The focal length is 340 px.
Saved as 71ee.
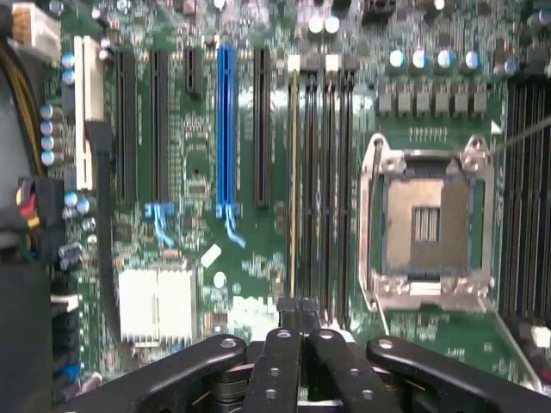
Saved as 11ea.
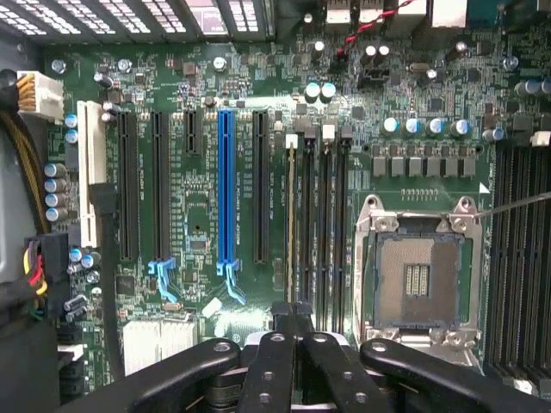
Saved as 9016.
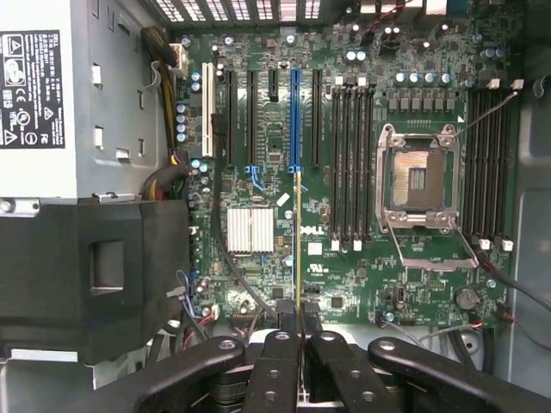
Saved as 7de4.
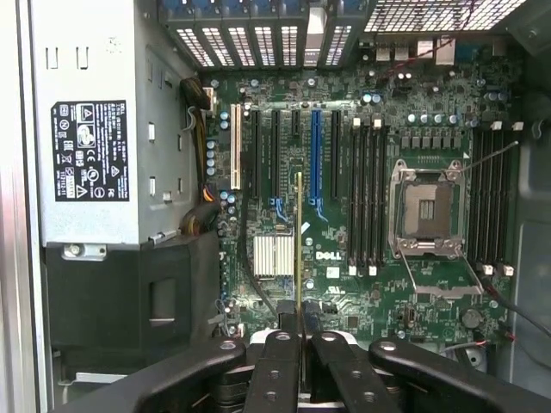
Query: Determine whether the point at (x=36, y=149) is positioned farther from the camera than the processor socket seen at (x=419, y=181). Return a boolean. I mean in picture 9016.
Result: False
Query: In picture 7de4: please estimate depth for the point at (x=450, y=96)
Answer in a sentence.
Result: I'd say 34.2 centimeters.
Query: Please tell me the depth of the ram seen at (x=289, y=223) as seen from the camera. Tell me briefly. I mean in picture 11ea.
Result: Around 20.7 centimeters.
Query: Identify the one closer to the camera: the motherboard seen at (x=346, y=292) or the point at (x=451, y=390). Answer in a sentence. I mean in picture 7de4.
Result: The point at (x=451, y=390) is closer.
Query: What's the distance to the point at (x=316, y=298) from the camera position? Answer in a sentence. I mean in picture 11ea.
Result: It's about 20.8 centimeters away.
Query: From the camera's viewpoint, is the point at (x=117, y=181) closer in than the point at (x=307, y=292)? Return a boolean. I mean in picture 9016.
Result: True
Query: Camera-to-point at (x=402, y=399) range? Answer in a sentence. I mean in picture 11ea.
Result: That's 9.5 centimeters.
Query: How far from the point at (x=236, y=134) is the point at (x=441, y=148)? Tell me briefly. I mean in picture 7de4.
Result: Roughly 21.0 centimeters.
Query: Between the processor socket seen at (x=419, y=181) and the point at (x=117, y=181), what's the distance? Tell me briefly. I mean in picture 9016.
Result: Around 26.0 centimeters.
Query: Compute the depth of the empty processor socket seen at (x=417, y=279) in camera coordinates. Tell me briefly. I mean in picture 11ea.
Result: Close to 20.6 centimeters.
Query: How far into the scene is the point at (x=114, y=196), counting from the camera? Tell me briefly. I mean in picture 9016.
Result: Depth: 22.9 centimeters.
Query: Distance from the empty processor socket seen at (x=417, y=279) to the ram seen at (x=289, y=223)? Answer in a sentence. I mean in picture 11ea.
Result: It comes to 8.5 centimeters.
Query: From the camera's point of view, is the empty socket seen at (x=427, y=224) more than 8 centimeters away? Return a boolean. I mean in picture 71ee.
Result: True
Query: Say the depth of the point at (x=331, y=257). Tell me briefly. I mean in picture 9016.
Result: Roughly 33.1 centimeters.
